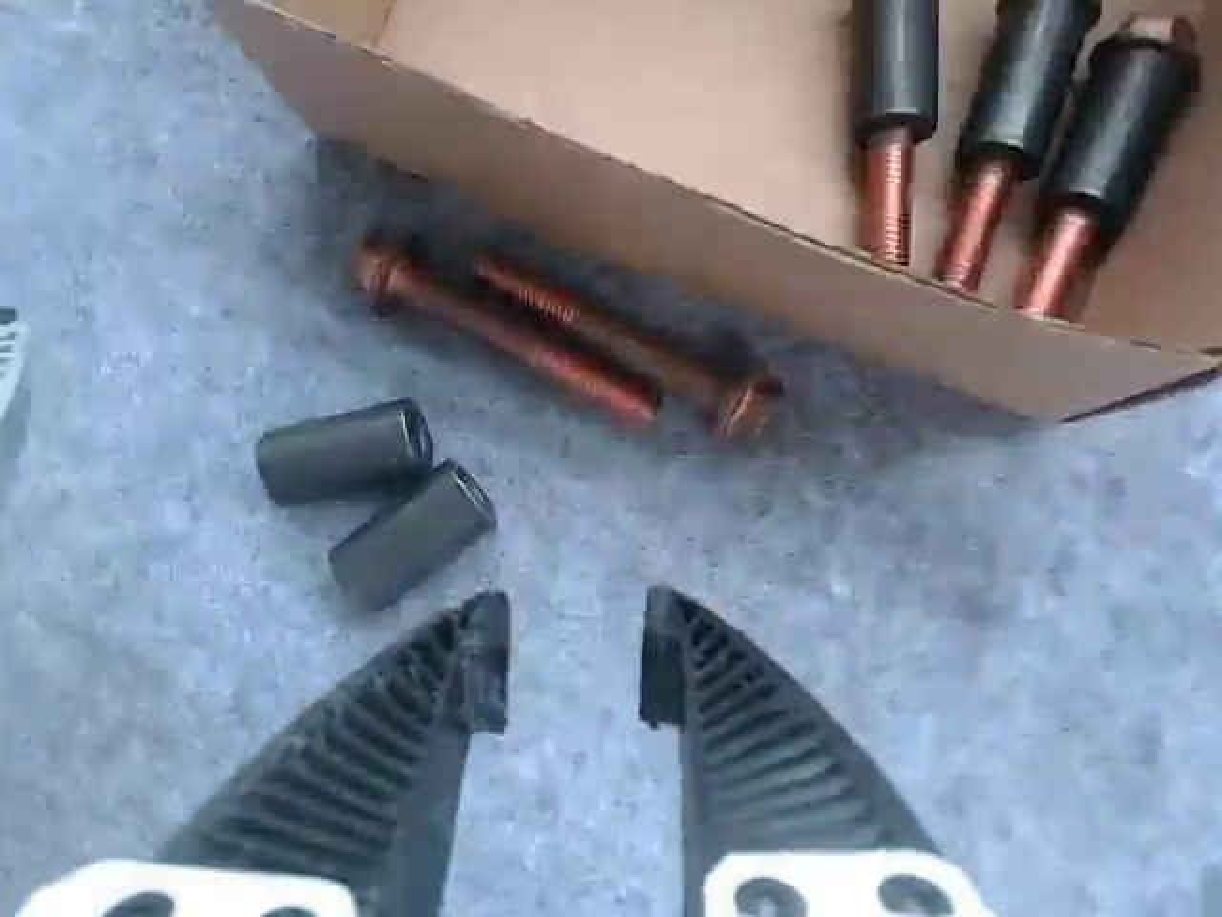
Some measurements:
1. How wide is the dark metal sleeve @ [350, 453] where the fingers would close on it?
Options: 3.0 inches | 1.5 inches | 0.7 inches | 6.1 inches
0.7 inches
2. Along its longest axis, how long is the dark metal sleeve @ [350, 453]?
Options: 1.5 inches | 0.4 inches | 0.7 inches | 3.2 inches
1.5 inches
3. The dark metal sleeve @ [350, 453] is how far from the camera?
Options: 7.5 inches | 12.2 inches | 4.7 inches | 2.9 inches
7.5 inches
